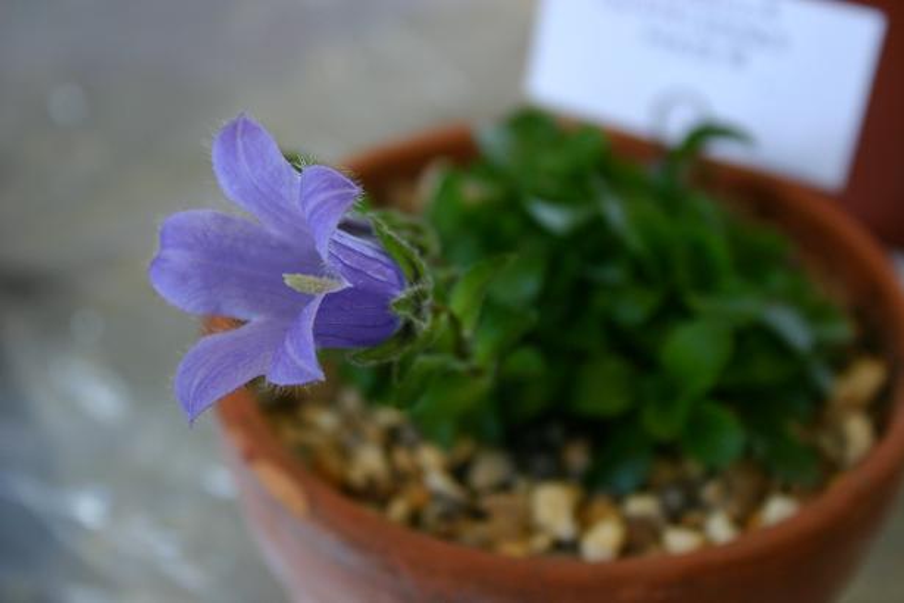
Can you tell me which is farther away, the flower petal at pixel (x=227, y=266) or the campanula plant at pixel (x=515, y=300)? the campanula plant
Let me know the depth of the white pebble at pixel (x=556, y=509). roughly 28.3 cm
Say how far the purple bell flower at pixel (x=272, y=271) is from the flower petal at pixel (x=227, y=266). roughly 0.6 cm
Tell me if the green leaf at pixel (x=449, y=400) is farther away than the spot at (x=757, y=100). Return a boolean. false
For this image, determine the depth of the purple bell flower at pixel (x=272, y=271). roughly 22.5 cm
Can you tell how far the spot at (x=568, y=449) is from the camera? roughly 29.6 cm
